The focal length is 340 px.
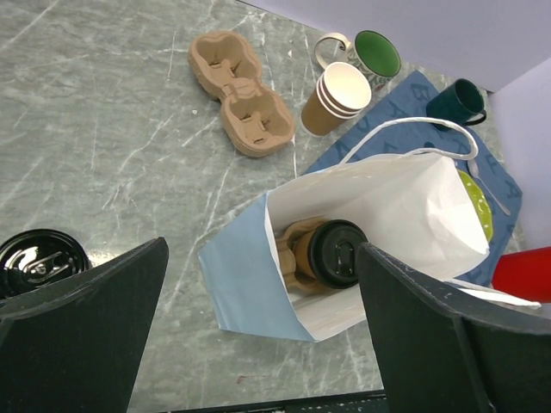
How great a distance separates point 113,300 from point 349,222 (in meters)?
0.371

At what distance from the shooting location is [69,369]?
0.081 meters

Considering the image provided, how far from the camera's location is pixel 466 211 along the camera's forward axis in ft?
1.109

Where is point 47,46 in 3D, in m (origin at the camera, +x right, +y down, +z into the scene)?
(-0.333, -0.238, 0.490)

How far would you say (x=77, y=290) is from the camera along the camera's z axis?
0.088 metres

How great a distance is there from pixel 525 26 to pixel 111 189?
90.1 cm

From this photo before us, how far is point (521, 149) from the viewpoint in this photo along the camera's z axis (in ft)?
2.810

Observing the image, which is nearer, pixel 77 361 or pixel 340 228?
pixel 77 361

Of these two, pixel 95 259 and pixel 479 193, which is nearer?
pixel 95 259

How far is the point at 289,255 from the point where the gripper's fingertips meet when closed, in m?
0.334

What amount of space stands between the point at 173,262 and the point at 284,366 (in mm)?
217

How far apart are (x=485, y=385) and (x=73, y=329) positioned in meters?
0.091

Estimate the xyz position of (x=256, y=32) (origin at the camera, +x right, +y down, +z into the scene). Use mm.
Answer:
(-34, -346, 656)

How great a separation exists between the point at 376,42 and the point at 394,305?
635mm

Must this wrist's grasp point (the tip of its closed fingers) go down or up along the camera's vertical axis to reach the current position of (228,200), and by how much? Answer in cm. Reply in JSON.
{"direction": "up", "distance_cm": 3.0}

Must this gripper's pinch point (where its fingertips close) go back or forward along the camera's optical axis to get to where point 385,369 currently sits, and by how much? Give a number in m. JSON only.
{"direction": "back", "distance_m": 0.036}

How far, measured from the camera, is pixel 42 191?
43.0 centimetres

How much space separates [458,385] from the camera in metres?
0.068

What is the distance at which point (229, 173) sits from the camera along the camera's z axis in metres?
0.540

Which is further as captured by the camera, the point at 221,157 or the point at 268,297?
the point at 221,157

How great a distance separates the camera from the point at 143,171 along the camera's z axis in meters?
0.488

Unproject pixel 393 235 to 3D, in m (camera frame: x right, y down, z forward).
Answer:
(0.150, 0.033, 0.422)

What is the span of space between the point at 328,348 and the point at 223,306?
199mm

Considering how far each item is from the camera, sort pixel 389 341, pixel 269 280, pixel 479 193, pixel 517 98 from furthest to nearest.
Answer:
pixel 517 98 → pixel 479 193 → pixel 269 280 → pixel 389 341

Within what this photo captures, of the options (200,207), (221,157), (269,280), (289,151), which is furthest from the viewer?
(289,151)

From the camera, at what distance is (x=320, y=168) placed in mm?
605

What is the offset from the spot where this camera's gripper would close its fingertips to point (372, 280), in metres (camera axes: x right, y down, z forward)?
(0.043, 0.009, -0.022)
